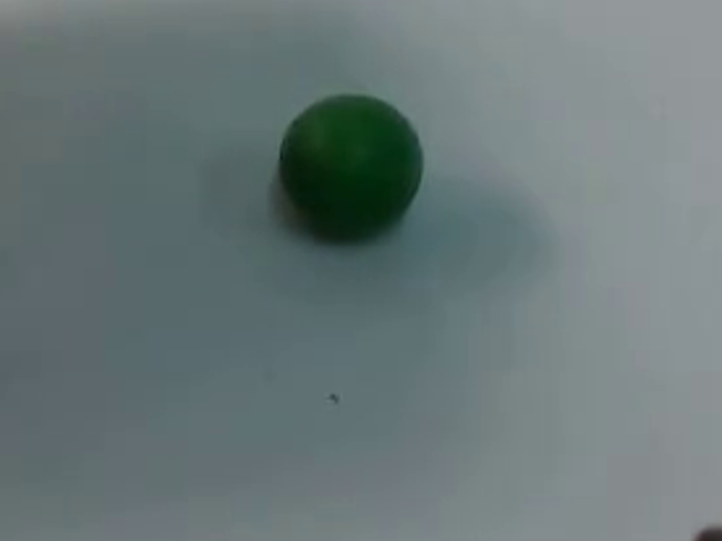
What is the distance between the camera and pixel (163, 508) in metres?
0.443
Between pixel (163, 508) and pixel (194, 463), what's the distance in metres?
0.017
From the camera, how far is pixel (404, 168) in metres?
0.484
How far into the scene is pixel (194, 463), counting from the camera in metres?
0.453
I'd like to know which is nearer the camera: pixel (299, 179) or pixel (275, 40).
pixel (299, 179)
